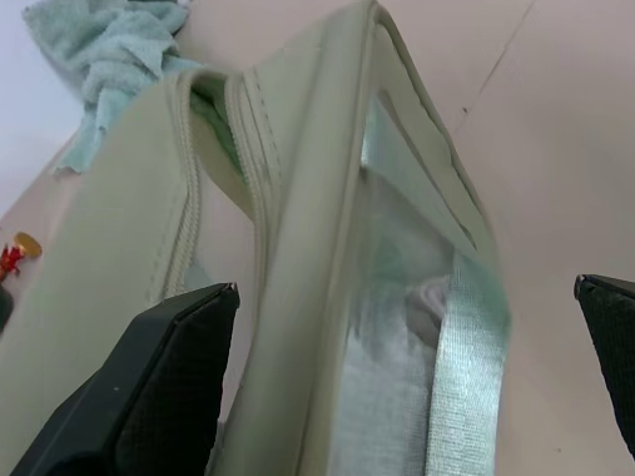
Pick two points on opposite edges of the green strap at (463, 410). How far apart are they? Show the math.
Physical size ~ 2.6 cm
Edge pixels: (430, 409), (497, 412)
Size in pixels = sqrt((497 - 430)**2 + (412 - 409)**2) = 67 px
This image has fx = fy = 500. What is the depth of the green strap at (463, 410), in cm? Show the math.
Distance = focal length * physical size / size in pixels = 500 * 2.6 / 67 = 19.4 cm
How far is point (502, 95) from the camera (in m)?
0.29
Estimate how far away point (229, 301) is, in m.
0.10
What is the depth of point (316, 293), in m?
0.10
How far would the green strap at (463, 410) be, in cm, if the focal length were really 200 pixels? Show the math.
Distance = focal length * physical size / size in pixels = 200 * 2.6 / 67 = 7.8 cm
